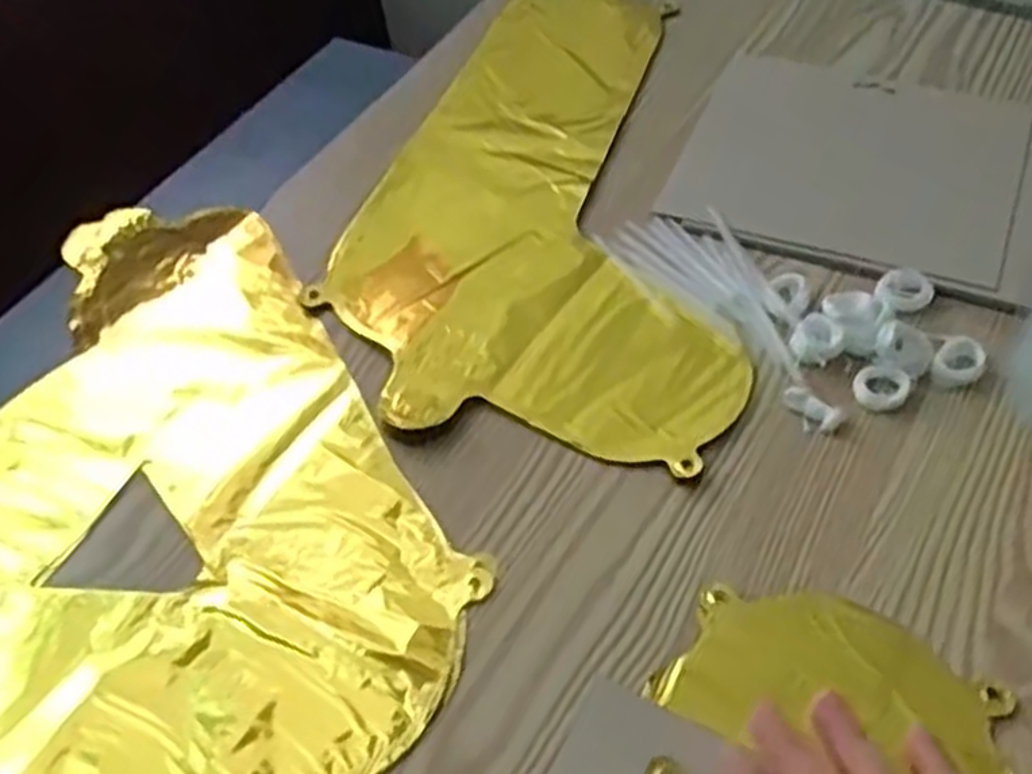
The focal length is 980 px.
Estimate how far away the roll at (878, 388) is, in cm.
47.4
